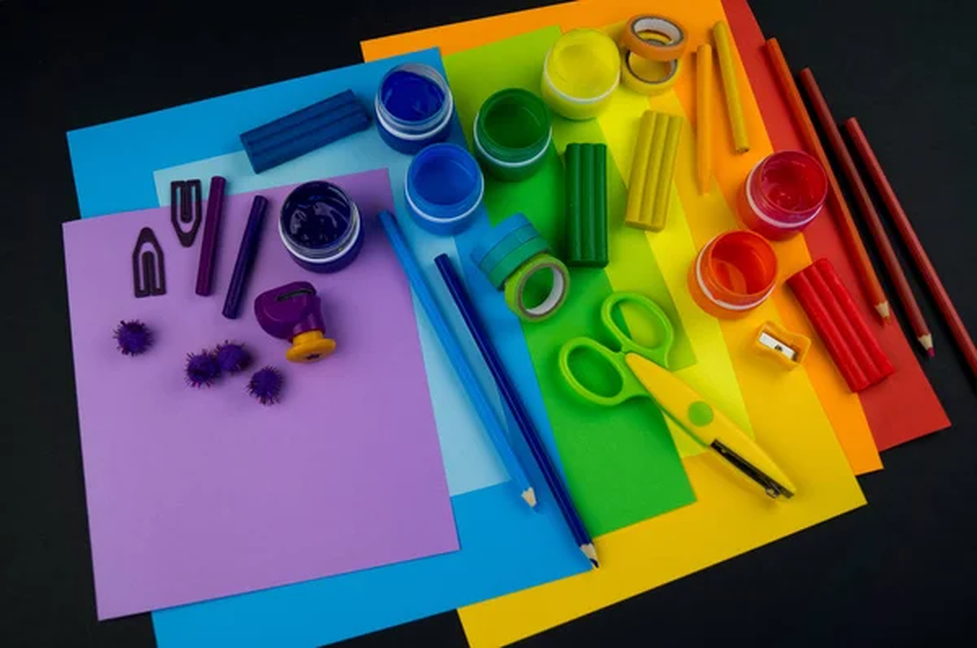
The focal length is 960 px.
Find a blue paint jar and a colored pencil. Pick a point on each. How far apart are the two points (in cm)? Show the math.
Blue paint jar: pixel (321, 227), depth ≈ 43.6 cm
Colored pencil: pixel (516, 407), depth ≈ 42.6 cm
Offset across the image ≈ 12.0 cm
Depth offset = 43.6 − 42.6 = 1.0 cm
Total distance = √(offset across the image² + depth offset²) = √(12.0² + 1.0²) = 12.0 cm
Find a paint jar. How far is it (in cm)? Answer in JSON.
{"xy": [512, 134], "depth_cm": 45.1}
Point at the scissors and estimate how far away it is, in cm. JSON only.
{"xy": [670, 393], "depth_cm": 41.9}
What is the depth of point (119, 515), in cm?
42.1
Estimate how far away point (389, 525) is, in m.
0.421
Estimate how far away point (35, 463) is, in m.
0.425
